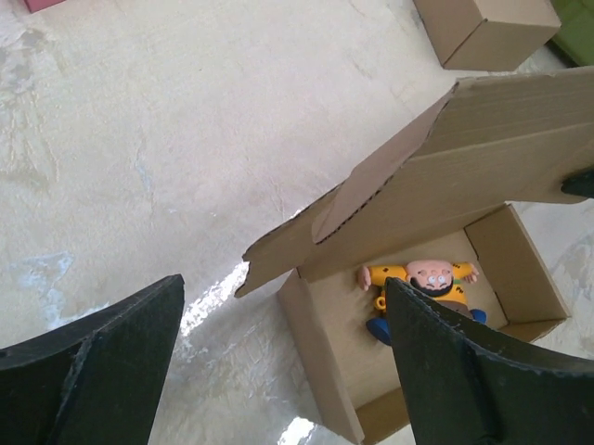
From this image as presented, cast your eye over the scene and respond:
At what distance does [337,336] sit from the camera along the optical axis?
24.8 centimetres

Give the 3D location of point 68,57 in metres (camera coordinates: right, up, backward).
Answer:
(-0.167, 0.119, -0.255)

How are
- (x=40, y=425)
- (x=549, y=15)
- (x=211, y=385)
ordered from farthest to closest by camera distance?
(x=549, y=15) → (x=211, y=385) → (x=40, y=425)

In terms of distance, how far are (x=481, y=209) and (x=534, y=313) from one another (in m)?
0.098

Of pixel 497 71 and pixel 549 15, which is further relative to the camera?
pixel 497 71

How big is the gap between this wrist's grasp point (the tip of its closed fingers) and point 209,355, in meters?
0.102

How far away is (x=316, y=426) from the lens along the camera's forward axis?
0.737 feet

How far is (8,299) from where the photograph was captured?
19.7 centimetres

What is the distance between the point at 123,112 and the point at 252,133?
0.092m

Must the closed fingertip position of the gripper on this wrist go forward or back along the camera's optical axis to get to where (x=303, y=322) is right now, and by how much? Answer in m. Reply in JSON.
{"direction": "forward", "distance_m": 0.063}

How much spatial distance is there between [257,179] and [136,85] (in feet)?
0.368

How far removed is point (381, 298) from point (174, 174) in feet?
0.549

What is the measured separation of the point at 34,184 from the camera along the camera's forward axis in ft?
0.723

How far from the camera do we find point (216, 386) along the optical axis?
215mm

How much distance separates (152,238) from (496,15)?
360 millimetres

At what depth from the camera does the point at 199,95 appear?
27.8 cm

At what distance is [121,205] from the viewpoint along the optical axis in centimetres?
23.2

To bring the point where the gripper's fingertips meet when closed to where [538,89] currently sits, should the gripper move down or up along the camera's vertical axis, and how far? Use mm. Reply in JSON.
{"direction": "up", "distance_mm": 62}

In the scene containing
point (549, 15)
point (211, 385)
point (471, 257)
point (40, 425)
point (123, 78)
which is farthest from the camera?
point (549, 15)

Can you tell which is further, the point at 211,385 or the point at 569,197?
the point at 569,197

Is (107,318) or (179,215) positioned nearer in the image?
(107,318)

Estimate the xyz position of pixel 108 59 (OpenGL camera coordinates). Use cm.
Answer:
(-14.4, 12.2, -26.4)

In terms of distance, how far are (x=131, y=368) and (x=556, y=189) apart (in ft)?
0.880

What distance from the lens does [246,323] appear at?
232mm

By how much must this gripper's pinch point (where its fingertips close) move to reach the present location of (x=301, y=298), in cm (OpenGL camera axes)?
(0.7, -1.7, -5.6)

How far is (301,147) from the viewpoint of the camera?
11.44 inches

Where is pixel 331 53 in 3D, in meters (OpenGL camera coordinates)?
(0.027, 0.161, -0.337)
